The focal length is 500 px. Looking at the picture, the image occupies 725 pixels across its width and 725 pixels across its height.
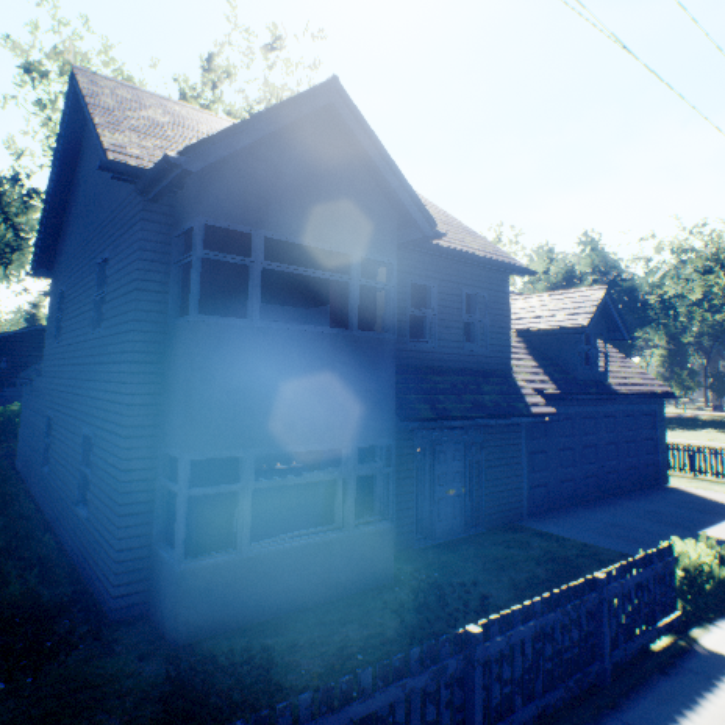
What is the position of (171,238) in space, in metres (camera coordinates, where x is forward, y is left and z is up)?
(8.11, 3.26, 2.13)

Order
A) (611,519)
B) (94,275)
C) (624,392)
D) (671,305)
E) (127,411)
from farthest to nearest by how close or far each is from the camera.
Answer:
(671,305) → (624,392) → (611,519) → (94,275) → (127,411)

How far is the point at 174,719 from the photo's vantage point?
18.3 feet

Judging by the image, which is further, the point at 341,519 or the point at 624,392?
the point at 624,392

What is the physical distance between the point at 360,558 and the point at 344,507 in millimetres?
942

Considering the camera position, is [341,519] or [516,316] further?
[516,316]

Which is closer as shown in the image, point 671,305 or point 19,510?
point 19,510

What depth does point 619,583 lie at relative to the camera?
7.18m

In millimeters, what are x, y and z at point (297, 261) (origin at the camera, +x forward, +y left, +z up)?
(12933, 1736, 2707)

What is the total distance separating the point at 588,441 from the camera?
55.6 ft

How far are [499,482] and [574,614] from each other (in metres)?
7.35

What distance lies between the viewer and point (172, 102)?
507 inches

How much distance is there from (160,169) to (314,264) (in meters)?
6.84

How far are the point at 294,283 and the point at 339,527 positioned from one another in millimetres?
8768

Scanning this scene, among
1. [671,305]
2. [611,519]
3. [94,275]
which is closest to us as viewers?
[94,275]

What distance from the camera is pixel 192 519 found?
7.55m

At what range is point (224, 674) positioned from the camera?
655 cm

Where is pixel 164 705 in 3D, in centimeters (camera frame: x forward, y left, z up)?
(586, 223, -379)

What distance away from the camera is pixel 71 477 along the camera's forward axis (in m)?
10.6

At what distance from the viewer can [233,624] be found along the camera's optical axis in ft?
25.1

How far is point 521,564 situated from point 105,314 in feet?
31.9

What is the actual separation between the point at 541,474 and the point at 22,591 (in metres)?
12.7

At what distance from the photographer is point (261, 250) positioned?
7941 mm
